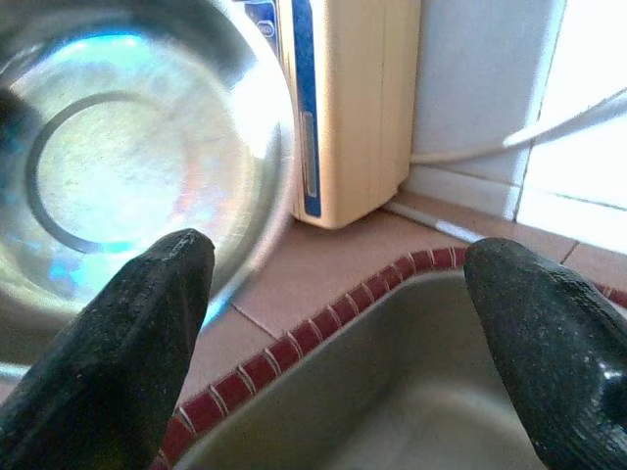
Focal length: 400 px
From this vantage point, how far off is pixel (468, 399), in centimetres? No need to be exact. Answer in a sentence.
From the viewpoint of this photo, pixel (468, 399) is 35 cm away.
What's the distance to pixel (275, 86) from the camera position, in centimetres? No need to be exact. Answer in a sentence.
Pixel (275, 86) lies at roughly 16 cm from the camera.
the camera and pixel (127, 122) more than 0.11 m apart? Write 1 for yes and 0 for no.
1
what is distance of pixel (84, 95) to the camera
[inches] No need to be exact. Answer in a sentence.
The estimated depth of pixel (84, 95) from the camera is 6 in.
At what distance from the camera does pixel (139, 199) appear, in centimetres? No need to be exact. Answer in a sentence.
From the lens, pixel (139, 199) is about 16 cm away.
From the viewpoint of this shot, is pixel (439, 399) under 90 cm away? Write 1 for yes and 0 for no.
1
